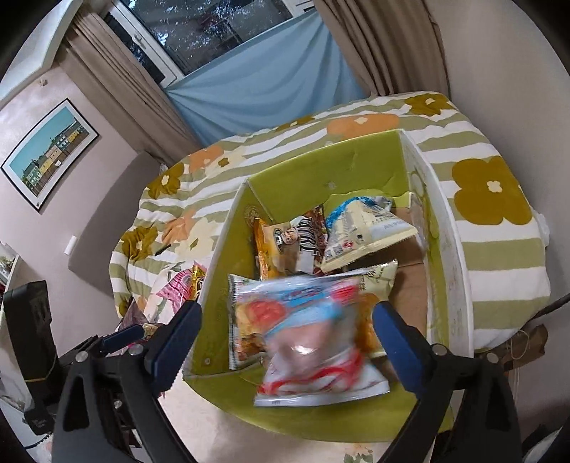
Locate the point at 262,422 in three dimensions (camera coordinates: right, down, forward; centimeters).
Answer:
(-1.5, 12.5, 11.4)

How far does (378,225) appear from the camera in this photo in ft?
0.674

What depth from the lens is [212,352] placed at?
0.201 meters

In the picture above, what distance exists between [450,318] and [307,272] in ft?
0.547

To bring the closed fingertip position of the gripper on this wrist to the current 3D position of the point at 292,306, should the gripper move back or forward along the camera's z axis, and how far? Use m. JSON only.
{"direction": "forward", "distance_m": 0.047}

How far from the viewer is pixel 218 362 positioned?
7.96 inches

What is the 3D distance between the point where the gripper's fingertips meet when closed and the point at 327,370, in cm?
6.8

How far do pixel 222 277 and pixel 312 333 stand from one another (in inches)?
5.10

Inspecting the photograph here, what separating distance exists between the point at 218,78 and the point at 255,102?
0.293 m

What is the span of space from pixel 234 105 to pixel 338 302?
4.552 ft

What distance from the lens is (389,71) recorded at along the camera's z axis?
778 millimetres

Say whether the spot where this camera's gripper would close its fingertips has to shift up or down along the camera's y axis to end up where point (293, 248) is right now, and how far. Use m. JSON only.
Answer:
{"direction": "up", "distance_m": 0.031}

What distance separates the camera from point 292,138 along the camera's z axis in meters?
0.827

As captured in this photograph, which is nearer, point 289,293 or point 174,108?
point 289,293

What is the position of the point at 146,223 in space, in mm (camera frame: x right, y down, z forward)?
(-730, -106, 988)

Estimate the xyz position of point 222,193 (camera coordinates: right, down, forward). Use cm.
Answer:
(-26.1, -21.1, 88.5)

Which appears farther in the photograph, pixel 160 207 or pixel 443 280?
pixel 160 207

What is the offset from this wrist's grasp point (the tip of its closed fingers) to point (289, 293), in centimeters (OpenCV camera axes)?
(0.3, 0.7, 5.7)

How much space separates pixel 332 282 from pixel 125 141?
181.7 centimetres

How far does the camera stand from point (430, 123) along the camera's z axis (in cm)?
54.3

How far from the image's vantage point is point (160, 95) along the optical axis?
101.3cm

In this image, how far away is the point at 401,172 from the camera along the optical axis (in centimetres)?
24.3

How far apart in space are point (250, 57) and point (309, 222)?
1212mm

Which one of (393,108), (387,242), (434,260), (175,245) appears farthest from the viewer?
(175,245)

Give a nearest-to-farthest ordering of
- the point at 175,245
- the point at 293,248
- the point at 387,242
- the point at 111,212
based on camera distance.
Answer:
the point at 387,242
the point at 293,248
the point at 175,245
the point at 111,212

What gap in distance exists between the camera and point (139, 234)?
0.963 m

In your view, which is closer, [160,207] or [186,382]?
[186,382]
